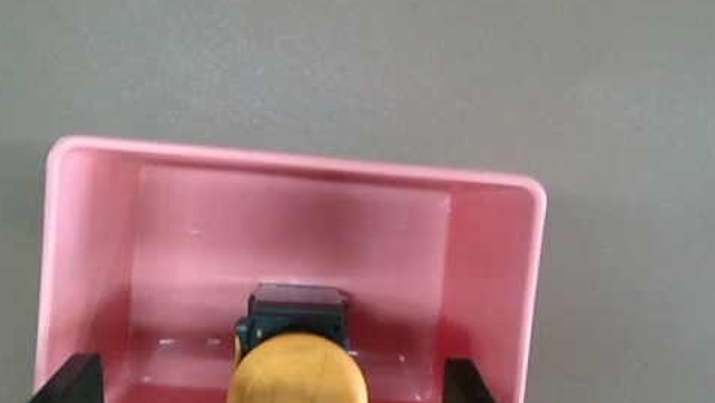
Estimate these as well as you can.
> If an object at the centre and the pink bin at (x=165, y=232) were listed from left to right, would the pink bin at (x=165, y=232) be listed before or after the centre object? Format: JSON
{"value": "before"}
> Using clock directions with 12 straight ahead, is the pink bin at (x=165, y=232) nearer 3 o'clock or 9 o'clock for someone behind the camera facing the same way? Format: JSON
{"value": "9 o'clock"}
